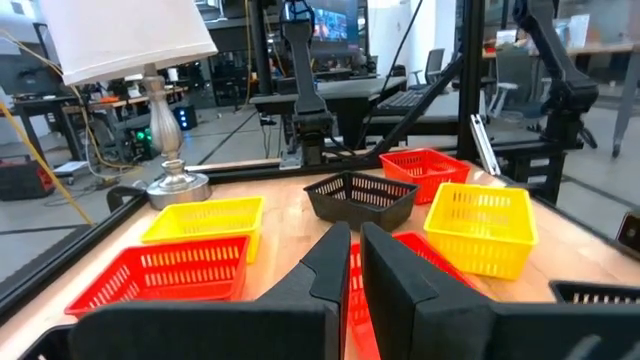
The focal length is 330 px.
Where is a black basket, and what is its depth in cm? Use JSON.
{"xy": [365, 190], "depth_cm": 56.5}
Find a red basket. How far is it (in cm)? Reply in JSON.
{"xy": [185, 270], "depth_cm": 38.4}
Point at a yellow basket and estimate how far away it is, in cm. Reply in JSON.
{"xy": [478, 224], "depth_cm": 46.2}
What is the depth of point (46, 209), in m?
3.169
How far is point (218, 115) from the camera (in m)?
6.307
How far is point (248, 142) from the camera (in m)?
4.508
